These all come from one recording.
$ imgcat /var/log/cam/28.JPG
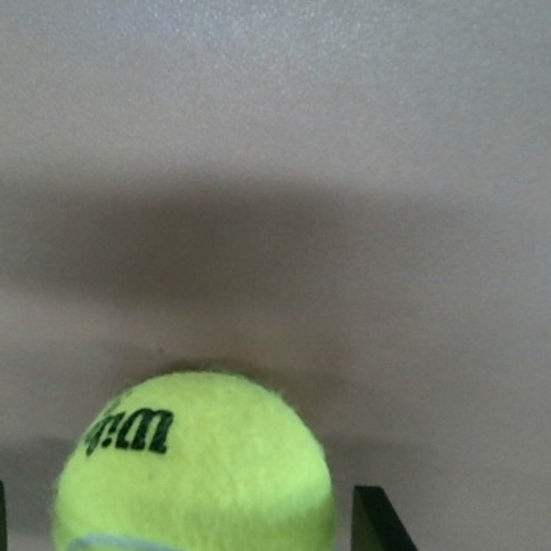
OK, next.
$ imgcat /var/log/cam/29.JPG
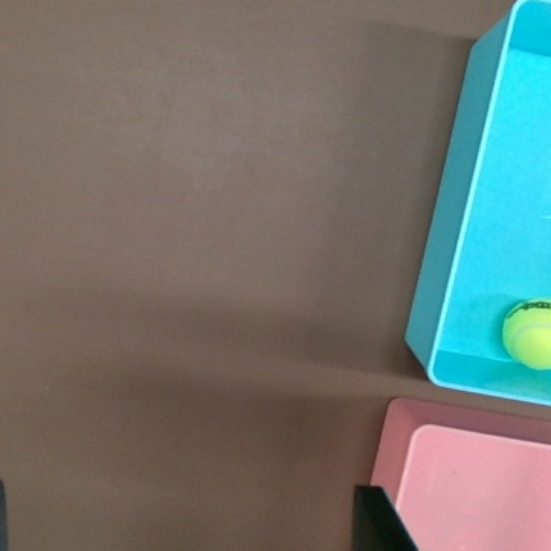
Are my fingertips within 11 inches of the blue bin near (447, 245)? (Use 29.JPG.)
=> No.
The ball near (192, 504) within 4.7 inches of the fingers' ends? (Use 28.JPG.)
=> Yes.
